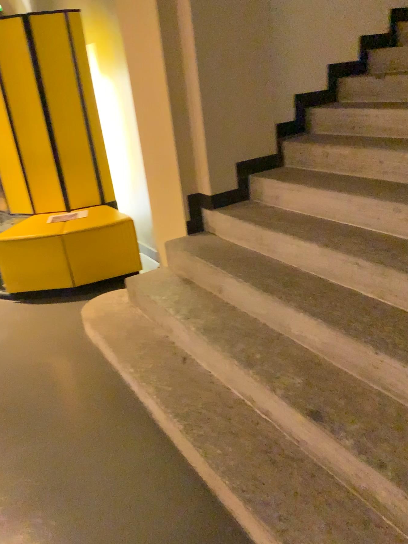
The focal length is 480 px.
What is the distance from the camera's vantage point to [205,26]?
8.92ft

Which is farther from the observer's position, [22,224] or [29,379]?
[22,224]

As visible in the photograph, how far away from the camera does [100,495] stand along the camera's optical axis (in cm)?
180

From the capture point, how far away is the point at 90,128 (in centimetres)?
382

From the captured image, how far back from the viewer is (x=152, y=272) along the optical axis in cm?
300

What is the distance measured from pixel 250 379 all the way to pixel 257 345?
220 mm

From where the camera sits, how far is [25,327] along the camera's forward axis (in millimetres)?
3168

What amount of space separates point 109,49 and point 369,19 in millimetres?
1927

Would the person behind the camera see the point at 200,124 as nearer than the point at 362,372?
No

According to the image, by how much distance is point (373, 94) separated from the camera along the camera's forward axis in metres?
3.15

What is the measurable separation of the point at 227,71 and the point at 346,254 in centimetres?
140

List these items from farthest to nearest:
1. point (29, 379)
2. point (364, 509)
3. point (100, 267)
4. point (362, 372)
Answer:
point (100, 267)
point (29, 379)
point (362, 372)
point (364, 509)

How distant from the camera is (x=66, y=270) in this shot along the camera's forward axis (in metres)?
3.53

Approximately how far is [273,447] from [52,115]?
303 centimetres

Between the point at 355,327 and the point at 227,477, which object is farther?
the point at 355,327

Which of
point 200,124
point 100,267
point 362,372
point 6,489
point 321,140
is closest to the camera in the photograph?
point 362,372

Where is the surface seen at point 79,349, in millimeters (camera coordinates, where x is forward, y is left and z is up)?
(2818, 724, -454)

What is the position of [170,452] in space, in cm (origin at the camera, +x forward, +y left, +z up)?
(196, 13, -73)

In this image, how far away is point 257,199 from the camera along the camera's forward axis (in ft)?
9.95

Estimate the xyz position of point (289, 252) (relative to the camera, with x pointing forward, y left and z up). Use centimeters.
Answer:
(244, -43, 10)

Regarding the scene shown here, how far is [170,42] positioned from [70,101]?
124 cm

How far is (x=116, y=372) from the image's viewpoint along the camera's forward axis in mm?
2509

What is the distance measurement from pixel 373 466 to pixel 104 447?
111cm
